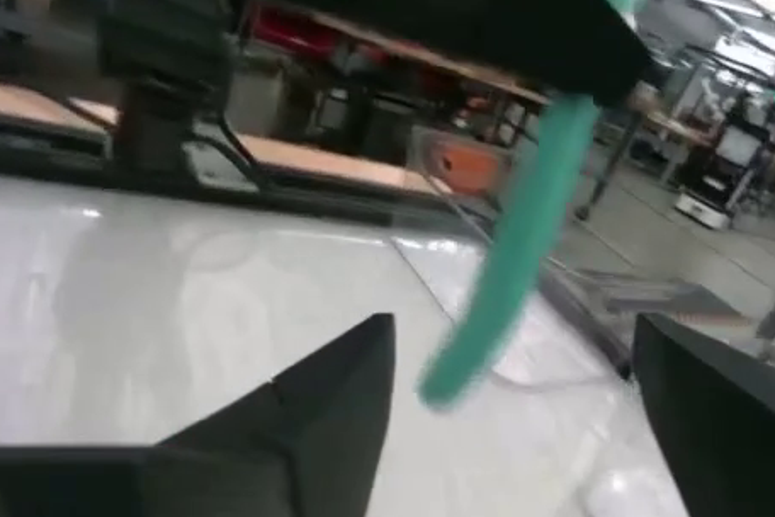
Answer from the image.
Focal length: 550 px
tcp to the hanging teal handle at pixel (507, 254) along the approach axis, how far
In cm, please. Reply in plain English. Moving straight along its axis, the tool tip reaches the level of the hanging teal handle at pixel (507, 254) after 2.1 cm.
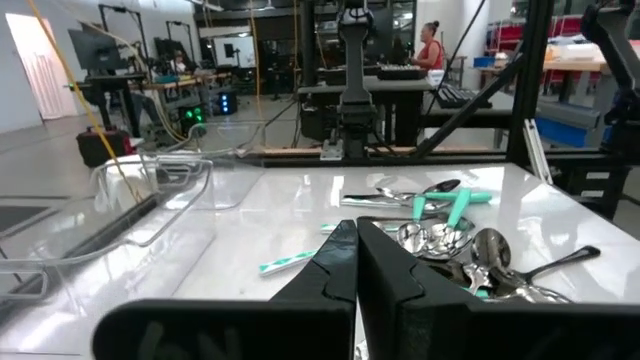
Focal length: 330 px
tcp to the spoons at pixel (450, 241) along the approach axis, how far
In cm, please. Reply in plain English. Moving straight along its axis, the tool tip reaches the level of the spoons at pixel (450, 241) after 28.5 cm.
